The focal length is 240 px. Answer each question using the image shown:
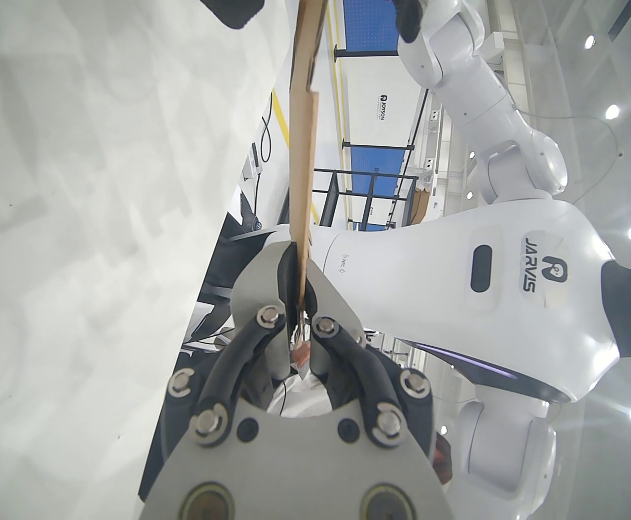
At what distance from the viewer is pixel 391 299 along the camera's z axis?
40.5 cm

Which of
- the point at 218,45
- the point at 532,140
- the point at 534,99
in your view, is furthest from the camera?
the point at 534,99

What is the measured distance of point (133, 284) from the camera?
257 millimetres

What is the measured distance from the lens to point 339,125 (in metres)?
3.34

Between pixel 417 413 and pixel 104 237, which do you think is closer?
pixel 417 413

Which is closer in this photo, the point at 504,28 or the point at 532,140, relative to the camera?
the point at 532,140

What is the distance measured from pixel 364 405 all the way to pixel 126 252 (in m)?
0.28

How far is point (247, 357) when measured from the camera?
7.6 cm

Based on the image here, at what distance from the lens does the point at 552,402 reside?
0.29m

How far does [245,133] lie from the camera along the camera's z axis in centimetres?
42.2

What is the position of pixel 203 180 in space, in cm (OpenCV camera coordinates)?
(-14.4, -12.1, 34.1)

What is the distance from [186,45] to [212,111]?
0.266 feet

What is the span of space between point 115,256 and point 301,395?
723mm

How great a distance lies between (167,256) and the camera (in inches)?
11.74

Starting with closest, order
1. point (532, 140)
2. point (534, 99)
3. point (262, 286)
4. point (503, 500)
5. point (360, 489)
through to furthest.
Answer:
point (360, 489)
point (262, 286)
point (503, 500)
point (532, 140)
point (534, 99)

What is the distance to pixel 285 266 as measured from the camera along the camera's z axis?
11.2 centimetres

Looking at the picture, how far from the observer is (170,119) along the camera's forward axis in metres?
0.27

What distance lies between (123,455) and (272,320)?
34.9 centimetres

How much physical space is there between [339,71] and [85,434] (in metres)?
3.73

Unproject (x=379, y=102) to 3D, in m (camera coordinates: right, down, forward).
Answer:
(1.020, -2.114, 2.999)

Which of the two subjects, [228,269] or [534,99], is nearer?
[228,269]

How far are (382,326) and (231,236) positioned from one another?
1.908ft

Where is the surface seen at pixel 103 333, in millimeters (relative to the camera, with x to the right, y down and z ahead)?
(-201, 71, 230)
